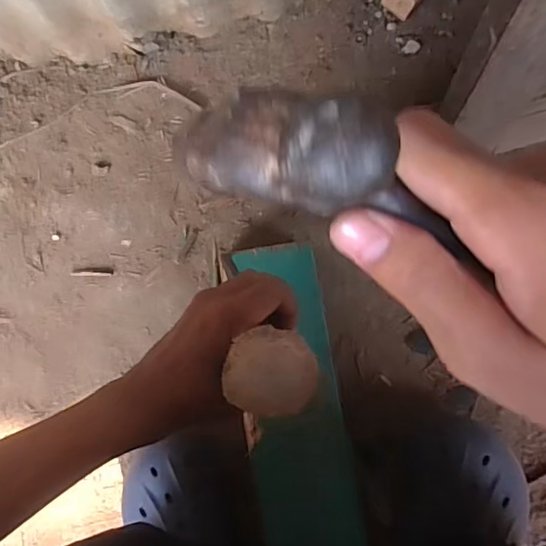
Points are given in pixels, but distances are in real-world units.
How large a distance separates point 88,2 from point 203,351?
0.418 metres

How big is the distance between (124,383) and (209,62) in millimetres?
436

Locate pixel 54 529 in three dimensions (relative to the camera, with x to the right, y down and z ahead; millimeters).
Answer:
(-245, 283, 578)

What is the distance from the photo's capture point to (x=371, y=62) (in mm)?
626

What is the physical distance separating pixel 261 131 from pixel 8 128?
12.37 inches

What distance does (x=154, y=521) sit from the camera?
0.528 meters

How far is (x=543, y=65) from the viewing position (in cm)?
47.5

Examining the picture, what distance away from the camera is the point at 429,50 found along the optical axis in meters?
0.621

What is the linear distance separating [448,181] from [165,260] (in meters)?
0.478

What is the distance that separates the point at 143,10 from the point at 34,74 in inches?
7.04

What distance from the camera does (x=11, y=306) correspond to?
0.591 meters

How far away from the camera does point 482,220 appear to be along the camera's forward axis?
153mm

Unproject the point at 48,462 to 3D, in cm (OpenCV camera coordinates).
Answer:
(-13.2, 11.0, 30.2)

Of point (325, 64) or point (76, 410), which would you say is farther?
point (325, 64)

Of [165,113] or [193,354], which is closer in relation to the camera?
[193,354]

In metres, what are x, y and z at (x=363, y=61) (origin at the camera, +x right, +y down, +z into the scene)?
(0.092, -0.235, 0.625)

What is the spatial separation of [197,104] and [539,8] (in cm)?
35.7

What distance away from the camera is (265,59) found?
62.9 centimetres

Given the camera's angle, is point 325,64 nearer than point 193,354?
No

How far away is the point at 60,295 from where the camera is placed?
23.45 inches

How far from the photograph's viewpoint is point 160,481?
0.532m
